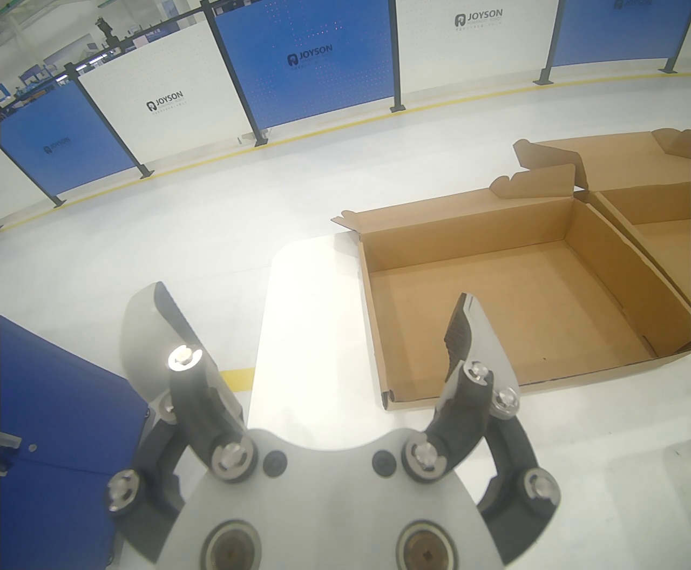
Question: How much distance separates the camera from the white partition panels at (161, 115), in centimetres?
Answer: Approximately 260.7 cm.

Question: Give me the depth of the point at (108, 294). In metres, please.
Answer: Approximately 1.730 m.

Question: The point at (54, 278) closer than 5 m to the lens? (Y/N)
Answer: Y.

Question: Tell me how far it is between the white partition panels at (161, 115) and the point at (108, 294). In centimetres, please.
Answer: Approximately 208.0 cm.

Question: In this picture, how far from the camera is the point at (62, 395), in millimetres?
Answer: Approximately 770 mm.

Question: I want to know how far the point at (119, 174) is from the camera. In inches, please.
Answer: Approximately 123.6 in.

